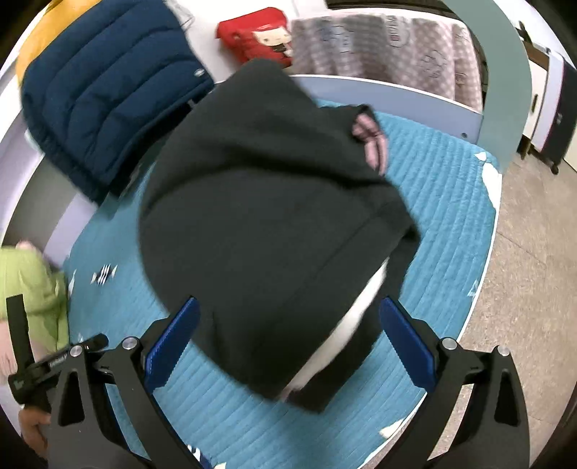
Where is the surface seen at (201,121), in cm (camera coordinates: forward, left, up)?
(18.4, 8.5, 11.0)

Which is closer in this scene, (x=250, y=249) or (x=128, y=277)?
(x=250, y=249)

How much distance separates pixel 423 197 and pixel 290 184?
0.254m

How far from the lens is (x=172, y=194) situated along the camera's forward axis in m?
0.194

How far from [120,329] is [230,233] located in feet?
1.421

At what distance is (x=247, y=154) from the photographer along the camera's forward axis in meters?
0.191

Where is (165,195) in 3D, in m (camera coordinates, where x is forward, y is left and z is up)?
(0.195, 0.123, 0.039)

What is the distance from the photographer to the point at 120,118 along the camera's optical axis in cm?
46.9

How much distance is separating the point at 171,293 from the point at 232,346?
0.076 meters

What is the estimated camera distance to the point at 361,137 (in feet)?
0.796

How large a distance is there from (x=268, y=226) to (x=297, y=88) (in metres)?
0.159

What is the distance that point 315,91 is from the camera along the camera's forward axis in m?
0.534

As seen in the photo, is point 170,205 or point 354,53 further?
point 354,53

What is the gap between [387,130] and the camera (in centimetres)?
41.2

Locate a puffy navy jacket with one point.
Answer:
(108, 97)

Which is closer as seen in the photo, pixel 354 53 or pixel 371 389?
pixel 371 389

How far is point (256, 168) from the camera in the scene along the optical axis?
194 mm

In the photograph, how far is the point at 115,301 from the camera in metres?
0.403

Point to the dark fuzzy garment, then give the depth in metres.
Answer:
[259,202], 0.181 metres
